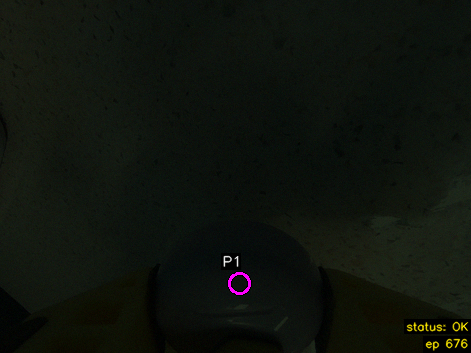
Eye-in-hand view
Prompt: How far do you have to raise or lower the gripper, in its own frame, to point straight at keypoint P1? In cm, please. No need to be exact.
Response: up: 2

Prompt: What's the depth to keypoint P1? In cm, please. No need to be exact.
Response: 7

